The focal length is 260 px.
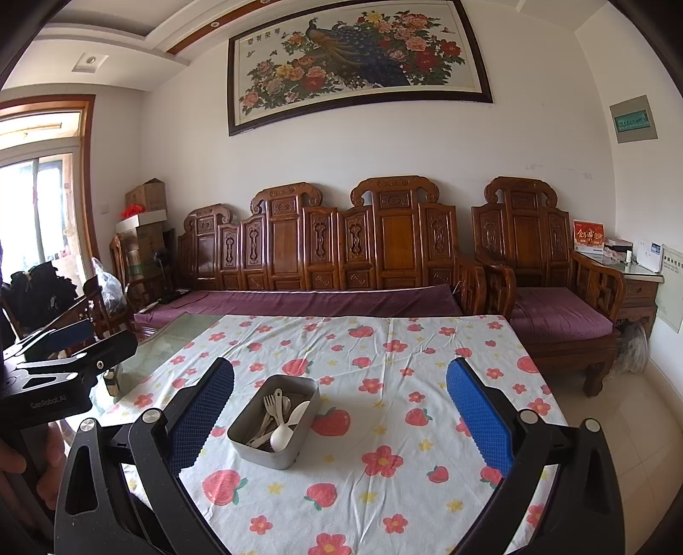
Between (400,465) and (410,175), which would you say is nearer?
(400,465)

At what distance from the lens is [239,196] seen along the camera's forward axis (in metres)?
1.721

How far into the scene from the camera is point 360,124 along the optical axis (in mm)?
1384

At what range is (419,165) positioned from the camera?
54.46 inches

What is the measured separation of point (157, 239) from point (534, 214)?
9.041 feet

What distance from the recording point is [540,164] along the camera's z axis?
1.147 meters

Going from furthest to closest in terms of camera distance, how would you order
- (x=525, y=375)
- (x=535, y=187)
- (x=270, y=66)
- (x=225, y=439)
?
(x=270, y=66)
(x=535, y=187)
(x=525, y=375)
(x=225, y=439)

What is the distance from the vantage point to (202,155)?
1.693m

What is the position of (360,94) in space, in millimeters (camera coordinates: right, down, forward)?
(125, -1193, 1298)

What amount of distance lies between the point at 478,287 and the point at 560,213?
3.324 ft

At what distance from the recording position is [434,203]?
138.2 cm

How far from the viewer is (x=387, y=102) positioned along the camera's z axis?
129.4cm

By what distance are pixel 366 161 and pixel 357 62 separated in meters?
0.718

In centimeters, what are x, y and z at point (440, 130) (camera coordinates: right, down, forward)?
(59.7, -93.5, 127.8)

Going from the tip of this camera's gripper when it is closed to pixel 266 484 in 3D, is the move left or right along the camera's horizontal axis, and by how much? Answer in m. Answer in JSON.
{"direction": "left", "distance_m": 0.124}

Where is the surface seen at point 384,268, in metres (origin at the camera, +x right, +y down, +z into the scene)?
(0.257, -0.111, 1.499)

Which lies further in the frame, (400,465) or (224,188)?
(224,188)

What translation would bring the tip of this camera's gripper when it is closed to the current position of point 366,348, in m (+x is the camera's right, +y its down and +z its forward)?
(0.072, 0.134, 0.603)

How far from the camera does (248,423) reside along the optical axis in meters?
0.451

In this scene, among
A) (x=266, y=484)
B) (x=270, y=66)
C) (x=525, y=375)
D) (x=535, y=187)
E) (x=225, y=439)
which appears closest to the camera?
(x=266, y=484)

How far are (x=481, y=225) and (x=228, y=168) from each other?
175.6cm

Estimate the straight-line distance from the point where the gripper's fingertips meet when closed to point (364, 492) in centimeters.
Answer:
33.7

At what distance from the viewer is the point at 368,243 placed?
4.963 feet

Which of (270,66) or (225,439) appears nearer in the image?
(225,439)

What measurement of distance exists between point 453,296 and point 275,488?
1211 mm

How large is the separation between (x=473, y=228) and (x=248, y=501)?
61.18 inches

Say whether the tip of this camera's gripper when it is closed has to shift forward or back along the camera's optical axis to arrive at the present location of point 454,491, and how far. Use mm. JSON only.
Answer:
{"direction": "forward", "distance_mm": 155}
